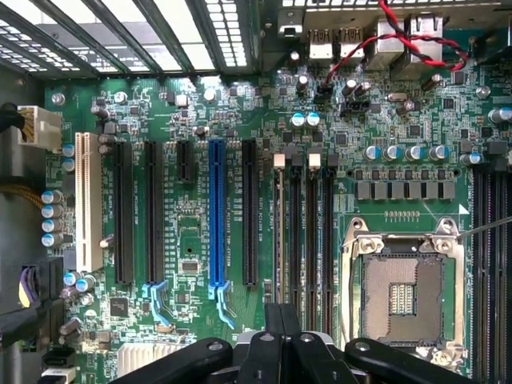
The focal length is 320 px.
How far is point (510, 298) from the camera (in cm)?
19.5
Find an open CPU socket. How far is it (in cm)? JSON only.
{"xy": [400, 292], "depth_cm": 19.8}
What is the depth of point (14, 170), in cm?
19.3
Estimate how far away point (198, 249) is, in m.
0.204
